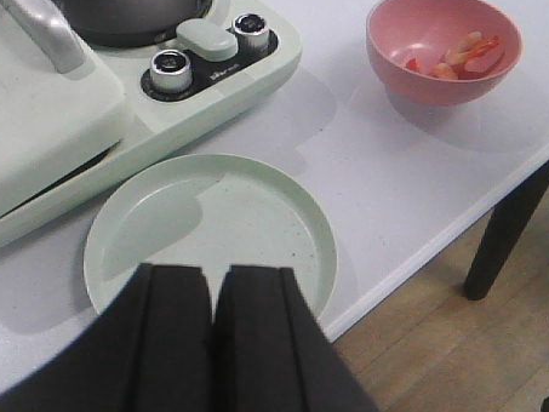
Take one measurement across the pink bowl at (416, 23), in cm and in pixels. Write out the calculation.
Real span ≈ 13.7 cm
Edge pixels: (367, 47), (521, 47)
Span in the image = 521 − 367 = 154 px
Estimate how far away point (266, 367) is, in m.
0.083
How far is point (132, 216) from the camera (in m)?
0.476
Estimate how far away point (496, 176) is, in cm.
50.7
